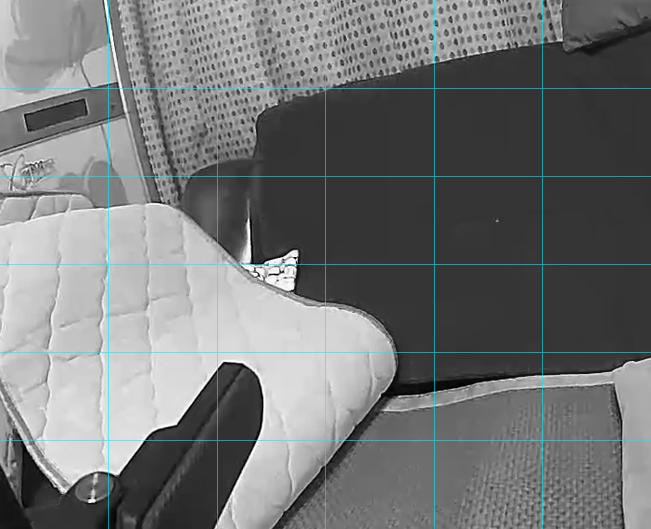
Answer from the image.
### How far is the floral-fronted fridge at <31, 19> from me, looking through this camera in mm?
Approximately 1122 mm.

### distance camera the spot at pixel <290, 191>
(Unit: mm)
Approximately 1077 mm.

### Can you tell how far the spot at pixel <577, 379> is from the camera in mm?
Approximately 710 mm.

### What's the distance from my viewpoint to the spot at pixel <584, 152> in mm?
Approximately 787 mm.

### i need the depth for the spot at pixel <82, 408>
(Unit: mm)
Approximately 686 mm.

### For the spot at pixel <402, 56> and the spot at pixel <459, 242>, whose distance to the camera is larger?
The spot at pixel <402, 56>.

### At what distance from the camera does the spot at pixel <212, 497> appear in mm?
Approximately 100 mm.

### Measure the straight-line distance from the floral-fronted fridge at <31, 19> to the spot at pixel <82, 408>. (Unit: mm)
Approximately 930 mm.

